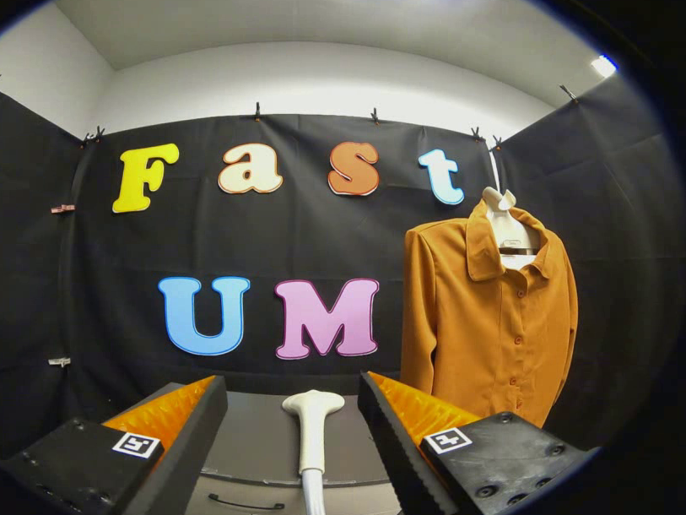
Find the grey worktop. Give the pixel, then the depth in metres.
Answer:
(261,440), 0.351 metres

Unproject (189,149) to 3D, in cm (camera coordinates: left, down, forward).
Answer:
(58.5, -50.5, 89.2)

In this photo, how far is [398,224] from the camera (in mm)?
1042

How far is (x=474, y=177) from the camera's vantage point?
1162mm

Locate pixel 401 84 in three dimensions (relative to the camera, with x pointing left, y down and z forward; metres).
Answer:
(-0.368, -1.052, 1.190)

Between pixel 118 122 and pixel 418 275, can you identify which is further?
pixel 118 122

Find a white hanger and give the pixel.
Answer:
(505, 226)

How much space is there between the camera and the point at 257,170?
0.95m

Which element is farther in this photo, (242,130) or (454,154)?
(454,154)

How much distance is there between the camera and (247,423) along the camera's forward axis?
15.74 inches

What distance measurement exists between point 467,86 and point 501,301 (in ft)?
5.52

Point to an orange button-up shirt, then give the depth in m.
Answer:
(488, 318), 0.424 m

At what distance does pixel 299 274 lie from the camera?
0.93 metres

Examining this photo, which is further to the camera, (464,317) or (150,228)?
(150,228)

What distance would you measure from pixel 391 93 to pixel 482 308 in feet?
4.21

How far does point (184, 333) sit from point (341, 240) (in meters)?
0.68

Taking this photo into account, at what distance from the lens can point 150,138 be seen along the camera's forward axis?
0.85 m

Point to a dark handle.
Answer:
[245, 504]

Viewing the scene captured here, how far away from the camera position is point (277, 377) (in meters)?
0.85

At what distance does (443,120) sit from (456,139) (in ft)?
0.48

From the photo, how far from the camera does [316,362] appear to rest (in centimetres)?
89.5

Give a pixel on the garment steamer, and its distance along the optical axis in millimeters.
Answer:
[312, 432], 362 millimeters
